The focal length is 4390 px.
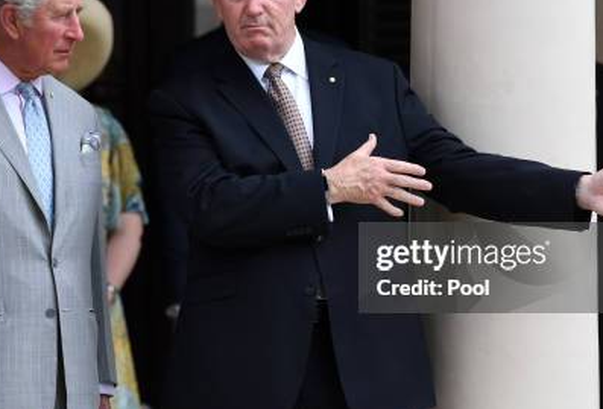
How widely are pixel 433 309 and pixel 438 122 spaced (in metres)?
0.53

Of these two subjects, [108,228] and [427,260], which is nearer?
[427,260]

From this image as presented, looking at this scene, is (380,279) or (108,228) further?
(108,228)

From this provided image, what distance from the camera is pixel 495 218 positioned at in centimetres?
1160

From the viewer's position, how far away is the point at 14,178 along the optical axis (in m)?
11.5

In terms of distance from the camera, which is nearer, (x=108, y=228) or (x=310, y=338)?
(x=310, y=338)

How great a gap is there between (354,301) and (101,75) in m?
7.79

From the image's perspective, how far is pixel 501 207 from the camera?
37.8 feet

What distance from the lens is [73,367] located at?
37.7 feet

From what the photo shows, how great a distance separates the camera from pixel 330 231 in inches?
456

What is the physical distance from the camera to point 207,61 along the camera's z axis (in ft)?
39.4

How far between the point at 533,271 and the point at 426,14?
86cm

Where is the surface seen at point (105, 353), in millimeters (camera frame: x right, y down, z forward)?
(-538, 409, 12048)

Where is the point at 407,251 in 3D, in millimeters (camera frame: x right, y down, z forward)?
(290, 128, 11965)

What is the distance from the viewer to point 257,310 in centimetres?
1149

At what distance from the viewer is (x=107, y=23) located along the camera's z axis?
51.1 feet

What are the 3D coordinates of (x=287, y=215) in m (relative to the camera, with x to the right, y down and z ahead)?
(-0.04, 0.03, 11.25)

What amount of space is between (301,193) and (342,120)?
620 millimetres

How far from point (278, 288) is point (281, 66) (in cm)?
70

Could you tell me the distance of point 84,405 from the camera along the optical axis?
456 inches

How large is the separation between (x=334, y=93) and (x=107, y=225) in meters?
3.38
